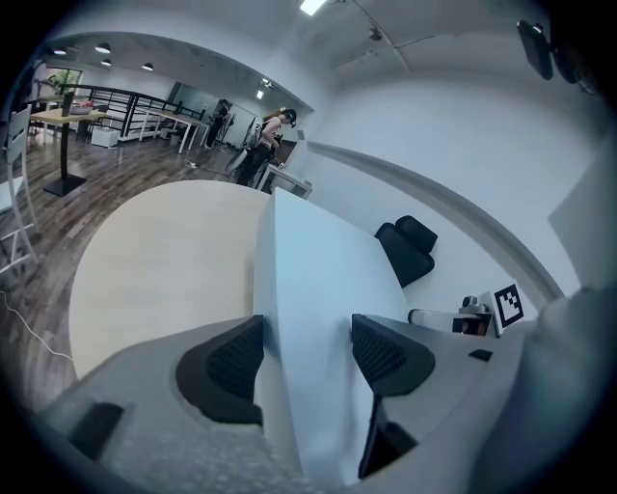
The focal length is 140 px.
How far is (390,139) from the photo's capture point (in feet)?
3.92

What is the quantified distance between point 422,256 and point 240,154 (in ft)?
7.51

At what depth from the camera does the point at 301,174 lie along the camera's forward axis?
2.79 meters

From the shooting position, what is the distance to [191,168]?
2.14m

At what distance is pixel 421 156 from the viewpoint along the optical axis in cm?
94.1

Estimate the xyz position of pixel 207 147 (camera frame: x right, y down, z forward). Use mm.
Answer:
(-3495, -3398, 3959)

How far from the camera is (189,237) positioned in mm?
243

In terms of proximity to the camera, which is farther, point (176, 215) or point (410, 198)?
point (410, 198)

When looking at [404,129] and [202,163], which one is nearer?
[404,129]

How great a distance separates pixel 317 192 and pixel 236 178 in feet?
6.60

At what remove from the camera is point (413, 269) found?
910 millimetres

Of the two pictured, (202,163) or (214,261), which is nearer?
(214,261)

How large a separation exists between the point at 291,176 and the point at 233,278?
223.6 cm

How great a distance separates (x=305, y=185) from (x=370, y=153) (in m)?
1.14

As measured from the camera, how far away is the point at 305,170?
8.916 feet

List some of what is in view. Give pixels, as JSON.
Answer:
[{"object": "folder", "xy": [318, 288]}, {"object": "table", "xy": [153, 270]}]

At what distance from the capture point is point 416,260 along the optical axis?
909mm

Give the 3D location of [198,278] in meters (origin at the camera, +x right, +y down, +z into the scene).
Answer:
(-0.175, 0.055, 0.198)
